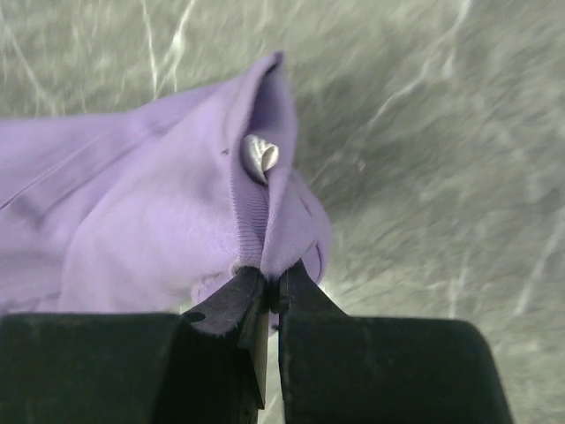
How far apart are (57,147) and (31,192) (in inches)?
1.99

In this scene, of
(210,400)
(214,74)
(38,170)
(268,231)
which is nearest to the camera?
(210,400)

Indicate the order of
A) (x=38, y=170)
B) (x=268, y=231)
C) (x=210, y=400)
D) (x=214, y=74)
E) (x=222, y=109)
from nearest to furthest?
(x=210, y=400)
(x=268, y=231)
(x=222, y=109)
(x=214, y=74)
(x=38, y=170)

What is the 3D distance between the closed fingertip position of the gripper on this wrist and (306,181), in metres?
0.136

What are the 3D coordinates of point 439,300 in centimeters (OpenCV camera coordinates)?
(11.3, 6.9, 26.2)

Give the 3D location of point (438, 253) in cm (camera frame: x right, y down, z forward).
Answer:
(11.1, 3.3, 25.9)

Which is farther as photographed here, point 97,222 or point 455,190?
point 97,222

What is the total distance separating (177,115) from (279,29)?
0.342ft

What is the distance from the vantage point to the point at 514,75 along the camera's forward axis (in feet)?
0.772

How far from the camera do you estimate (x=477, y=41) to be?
9.39 inches

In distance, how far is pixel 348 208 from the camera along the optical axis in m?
0.271

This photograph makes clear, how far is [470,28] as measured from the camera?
0.783 ft

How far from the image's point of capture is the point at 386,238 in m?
0.266

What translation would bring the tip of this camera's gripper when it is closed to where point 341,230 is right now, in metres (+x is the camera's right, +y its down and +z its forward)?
(0.046, -0.002, 0.125)

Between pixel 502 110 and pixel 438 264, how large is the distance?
0.386ft

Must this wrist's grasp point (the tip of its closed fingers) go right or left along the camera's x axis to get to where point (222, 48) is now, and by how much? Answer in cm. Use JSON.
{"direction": "left", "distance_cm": 4.9}

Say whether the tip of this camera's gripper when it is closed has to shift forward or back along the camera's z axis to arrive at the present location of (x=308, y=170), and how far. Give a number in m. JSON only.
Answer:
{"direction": "forward", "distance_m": 0.126}

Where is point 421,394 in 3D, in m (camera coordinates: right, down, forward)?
(0.011, 0.016, 0.029)

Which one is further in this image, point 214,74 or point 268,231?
point 214,74

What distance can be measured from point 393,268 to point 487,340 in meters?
0.087

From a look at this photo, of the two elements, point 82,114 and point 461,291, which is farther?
point 82,114

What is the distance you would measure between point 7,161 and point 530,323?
456mm

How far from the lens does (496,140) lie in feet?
0.794

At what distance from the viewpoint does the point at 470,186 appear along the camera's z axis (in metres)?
0.249

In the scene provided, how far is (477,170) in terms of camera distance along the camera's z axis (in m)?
0.247

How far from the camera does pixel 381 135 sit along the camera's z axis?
260 mm
